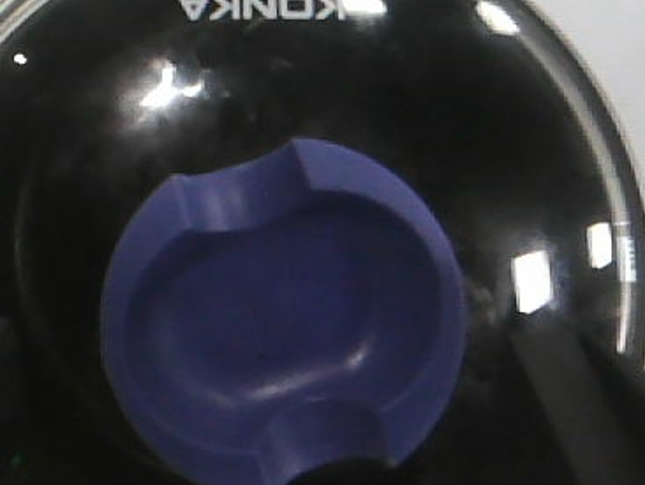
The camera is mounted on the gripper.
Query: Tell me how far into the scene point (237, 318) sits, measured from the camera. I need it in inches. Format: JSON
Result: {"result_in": 5.7}
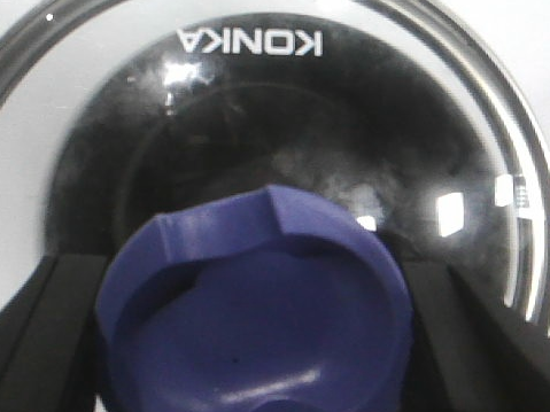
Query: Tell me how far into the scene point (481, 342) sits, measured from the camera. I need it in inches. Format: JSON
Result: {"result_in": 3.6}
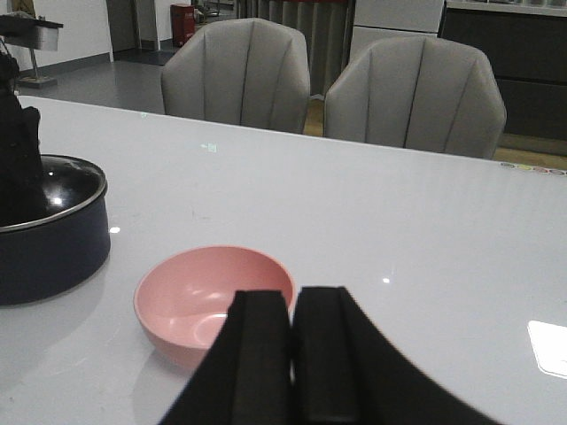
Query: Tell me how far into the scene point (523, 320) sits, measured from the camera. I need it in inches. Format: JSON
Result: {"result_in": 17.6}
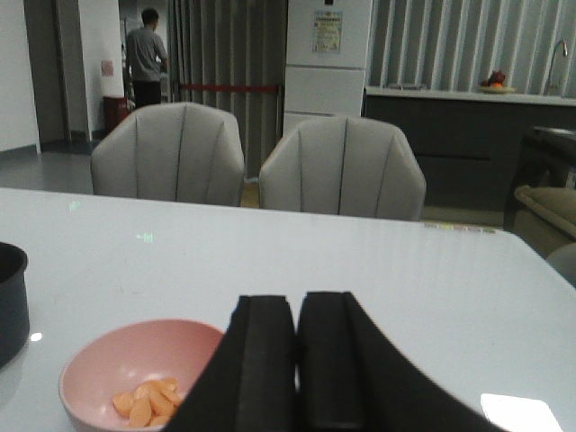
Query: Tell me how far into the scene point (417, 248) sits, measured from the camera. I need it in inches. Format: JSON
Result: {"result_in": 30.4}
